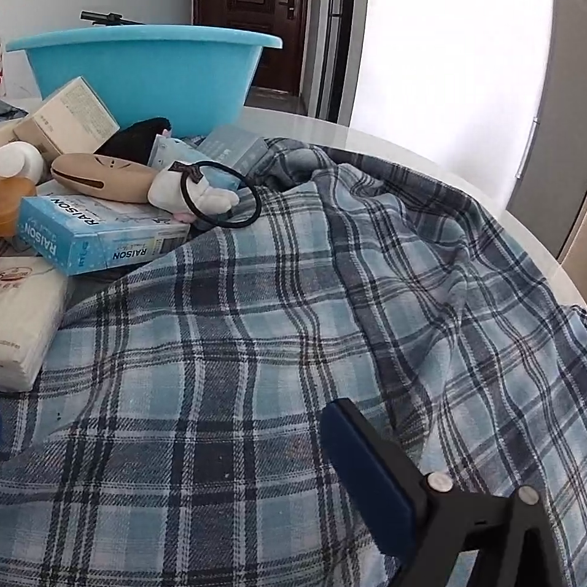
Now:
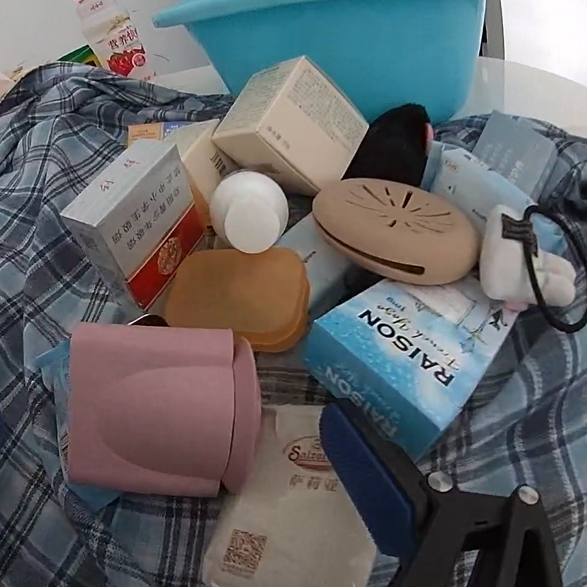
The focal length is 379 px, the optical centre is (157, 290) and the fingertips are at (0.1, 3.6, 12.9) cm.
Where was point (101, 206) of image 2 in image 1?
out of view
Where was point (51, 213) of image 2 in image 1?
out of view
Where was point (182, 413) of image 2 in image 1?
out of view
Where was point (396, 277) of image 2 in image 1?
[89, 193]
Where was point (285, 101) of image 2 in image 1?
[57, 102]
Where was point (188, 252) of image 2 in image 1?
out of view
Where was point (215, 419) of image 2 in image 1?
out of view
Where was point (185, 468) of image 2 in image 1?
out of view
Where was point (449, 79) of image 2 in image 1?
[207, 102]
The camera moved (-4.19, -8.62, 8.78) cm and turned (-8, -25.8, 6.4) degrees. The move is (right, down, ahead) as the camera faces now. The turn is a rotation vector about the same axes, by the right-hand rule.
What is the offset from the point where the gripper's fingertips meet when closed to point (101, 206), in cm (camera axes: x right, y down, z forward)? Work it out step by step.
Same point in image 1: out of view, so can't triangulate
Depth ≈ 14.3 cm
Right of the camera ≈ -2.2 cm
Down from the camera ≈ -3.3 cm
From the fingertips = (right, down, depth) - fingertips = (-2.2, -3.3, 14.3) - (0.1, 3.6, 12.9) = (-2.3, -6.9, 1.4) cm
Would closing now pinch that exact spot? no
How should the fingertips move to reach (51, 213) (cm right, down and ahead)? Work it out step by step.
Same point in image 1: out of view, so can't triangulate
Depth ≈ 26.4 cm
Right of the camera ≈ -7.7 cm
Down from the camera ≈ -5.6 cm
From the fingertips = (right, down, depth) - fingertips = (-7.7, -5.6, 26.4) - (0.1, 3.6, 12.9) = (-7.8, -9.2, 13.5) cm
Would closing now pinch that exact spot? no
